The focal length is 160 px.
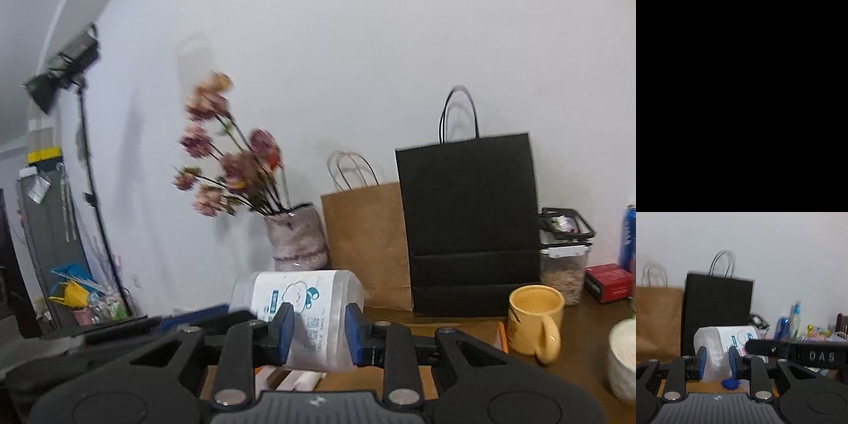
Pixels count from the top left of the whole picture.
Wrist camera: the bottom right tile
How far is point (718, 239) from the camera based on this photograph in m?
0.612

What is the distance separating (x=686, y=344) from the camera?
55.6 cm

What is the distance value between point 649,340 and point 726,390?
354 mm

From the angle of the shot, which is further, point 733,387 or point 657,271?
point 657,271

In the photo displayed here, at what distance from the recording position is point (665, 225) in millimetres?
502

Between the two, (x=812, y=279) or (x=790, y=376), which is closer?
(x=790, y=376)

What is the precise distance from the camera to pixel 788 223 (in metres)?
0.732

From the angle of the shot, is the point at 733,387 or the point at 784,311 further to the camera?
the point at 784,311

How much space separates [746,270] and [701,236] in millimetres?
254

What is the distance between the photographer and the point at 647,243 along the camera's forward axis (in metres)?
0.492

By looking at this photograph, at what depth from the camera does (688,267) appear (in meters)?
0.591

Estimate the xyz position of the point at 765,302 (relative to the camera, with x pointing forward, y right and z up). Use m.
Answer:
(0.788, 0.123, 0.077)

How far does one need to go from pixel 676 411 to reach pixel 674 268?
0.623 meters

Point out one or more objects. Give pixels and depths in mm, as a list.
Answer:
- brown paper bag (656, 318): 528 mm
- translucent plastic container (717, 339): 161 mm
- black paper bag (717, 308): 574 mm
- blue cap (730, 383): 441 mm

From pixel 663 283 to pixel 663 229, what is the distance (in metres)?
0.233

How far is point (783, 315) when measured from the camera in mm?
857

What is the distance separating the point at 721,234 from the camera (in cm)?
60.9

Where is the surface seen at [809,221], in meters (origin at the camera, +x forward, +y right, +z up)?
(0.791, 0.460, 0.596)
